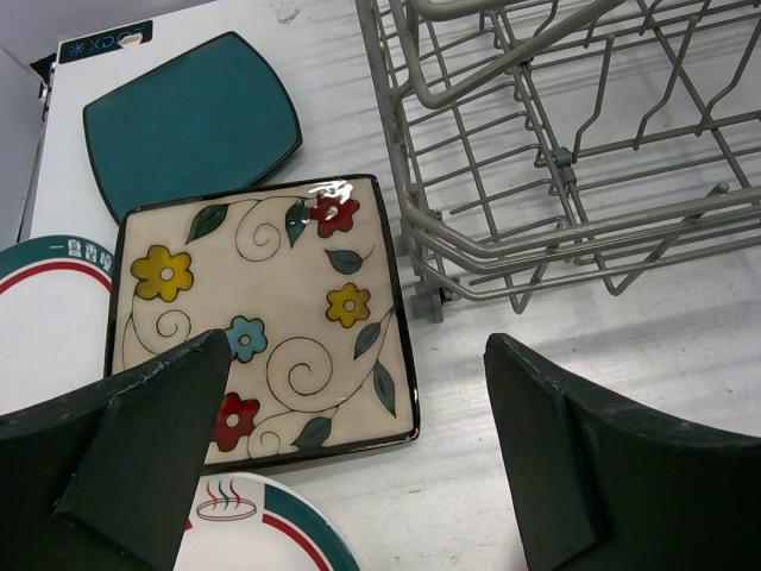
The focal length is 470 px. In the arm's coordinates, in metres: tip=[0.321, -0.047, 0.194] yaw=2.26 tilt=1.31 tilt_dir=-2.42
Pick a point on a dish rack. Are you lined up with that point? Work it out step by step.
Dish rack: pixel (572, 142)
Going straight down, the gripper lands at: (397, 421)
Gap right in the image: about 0.144 m
Gap up in the image: about 0.216 m
Image right, in the arm's axes = (cos(yaw), sin(yaw)) = (cos(2.26), sin(2.26)) = (-0.636, 0.772)
Image up, in the arm's axes = (-sin(yaw), cos(yaw)) = (-0.772, -0.636)
Move = gap right * image right + gap up * image up = 0.144 * (-0.636, 0.772) + 0.216 * (-0.772, -0.636) = (-0.258, -0.026) m
Goal = tip + move = (0.321, -0.047) + (-0.258, -0.026) = (0.063, -0.073) m
Distance to move = sqrt((-0.258)^2 + (-0.026)^2) = 0.259 m
Lined up (within 0.02 m)? 0.259 >= 0.02, so no
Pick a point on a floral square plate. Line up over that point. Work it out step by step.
Floral square plate: pixel (287, 267)
Going straight down, the gripper lands at: (397, 421)
Gap right in the image: about -0.082 m
Gap up in the image: about 0.116 m
Image right, in the arm's axes = (cos(yaw), sin(yaw)) = (cos(2.26), sin(2.26)) = (-0.636, 0.772)
Image up, in the arm's axes = (-sin(yaw), cos(yaw)) = (-0.772, -0.636)
Move = gap right * image right + gap up * image up = -0.082 * (-0.636, 0.772) + 0.116 * (-0.772, -0.636) = (-0.037, -0.137) m
Goal = tip + move = (0.321, -0.047) + (-0.037, -0.137) = (0.284, -0.184) m
Distance to move = sqrt((-0.037)^2 + (-0.137)^2) = 0.142 m
Lined up before the move (within 0.02 m)? 0.142 >= 0.02, so no
